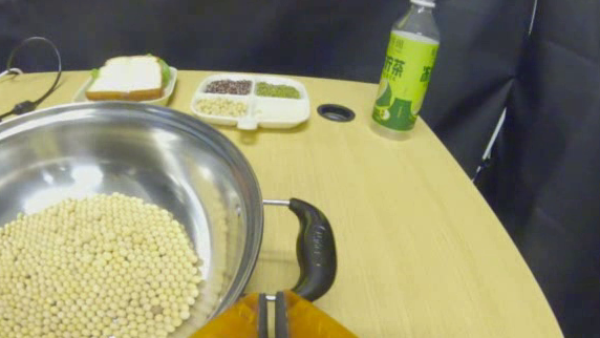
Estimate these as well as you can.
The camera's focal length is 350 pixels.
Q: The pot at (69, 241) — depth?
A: 20.8cm
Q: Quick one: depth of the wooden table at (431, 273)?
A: 24.8cm
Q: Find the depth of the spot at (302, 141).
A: 40.5cm
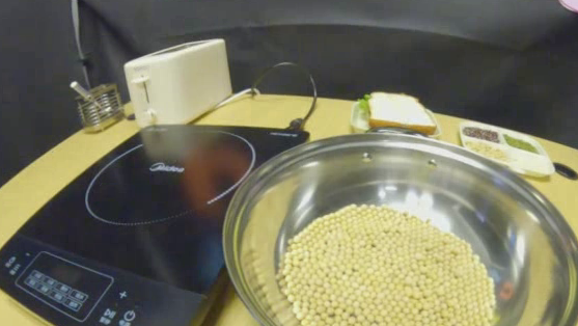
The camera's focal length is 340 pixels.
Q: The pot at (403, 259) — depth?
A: 26.4cm
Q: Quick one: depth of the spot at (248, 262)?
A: 23.0cm
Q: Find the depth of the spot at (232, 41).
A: 82.1cm
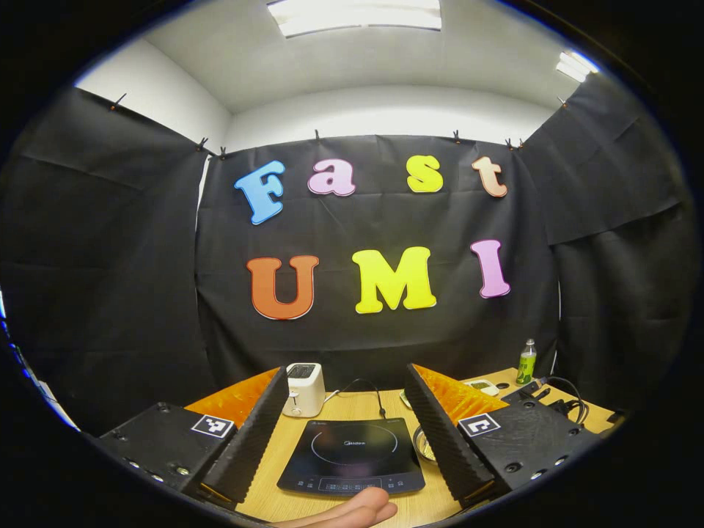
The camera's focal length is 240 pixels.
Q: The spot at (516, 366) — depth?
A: 78.5cm
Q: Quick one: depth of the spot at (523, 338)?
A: 82.8cm
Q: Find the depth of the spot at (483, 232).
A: 100.6cm
